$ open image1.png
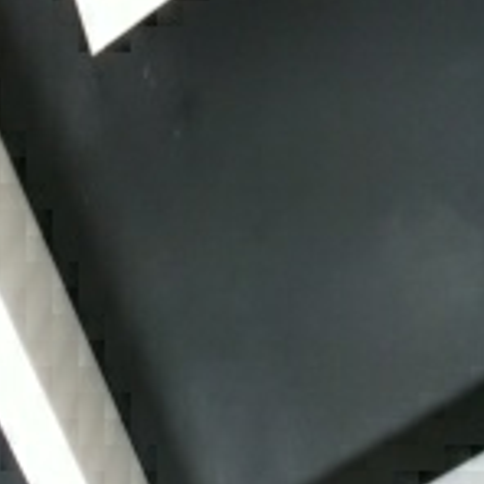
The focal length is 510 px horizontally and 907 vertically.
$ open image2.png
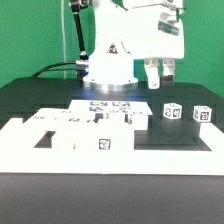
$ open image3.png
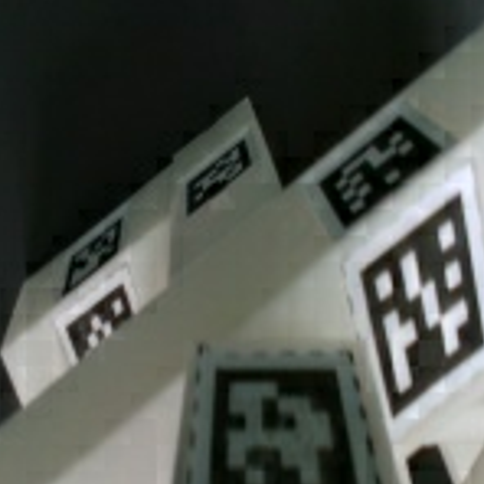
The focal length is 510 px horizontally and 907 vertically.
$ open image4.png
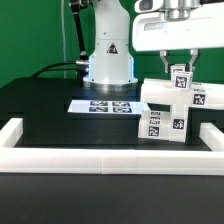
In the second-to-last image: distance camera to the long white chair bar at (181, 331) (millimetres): 107
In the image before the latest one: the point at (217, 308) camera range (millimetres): 106
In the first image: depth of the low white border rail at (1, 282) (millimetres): 172
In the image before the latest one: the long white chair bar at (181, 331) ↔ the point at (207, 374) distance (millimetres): 26
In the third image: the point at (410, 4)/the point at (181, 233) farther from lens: point at (410, 4)
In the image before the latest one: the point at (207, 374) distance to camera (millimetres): 82
